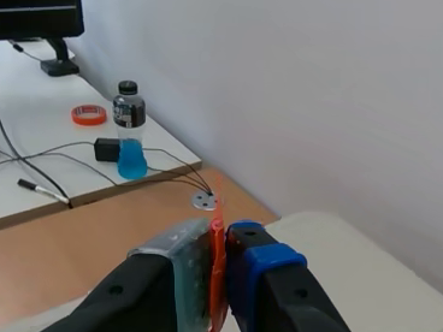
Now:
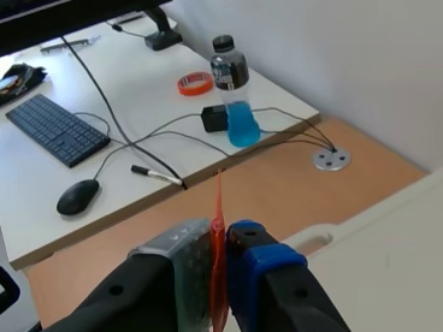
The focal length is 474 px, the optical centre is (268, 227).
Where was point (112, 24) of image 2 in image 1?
[13, 43]
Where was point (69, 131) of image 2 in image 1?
out of view
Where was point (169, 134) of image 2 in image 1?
[59, 156]
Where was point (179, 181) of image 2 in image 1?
[67, 200]
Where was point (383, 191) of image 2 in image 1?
hidden
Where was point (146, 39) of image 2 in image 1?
[42, 63]
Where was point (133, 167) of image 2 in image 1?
[20, 181]
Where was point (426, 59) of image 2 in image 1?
[292, 134]
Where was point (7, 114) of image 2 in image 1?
out of view
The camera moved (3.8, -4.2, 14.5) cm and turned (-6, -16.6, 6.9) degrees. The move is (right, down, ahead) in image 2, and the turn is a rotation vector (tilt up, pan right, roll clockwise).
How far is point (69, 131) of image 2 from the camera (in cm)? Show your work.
Same point in image 1: out of view, so can't triangulate
Depth ~ 114.6 cm
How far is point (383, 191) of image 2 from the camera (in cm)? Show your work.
Same point in image 1: hidden, so can't triangulate
Depth ~ 85.0 cm
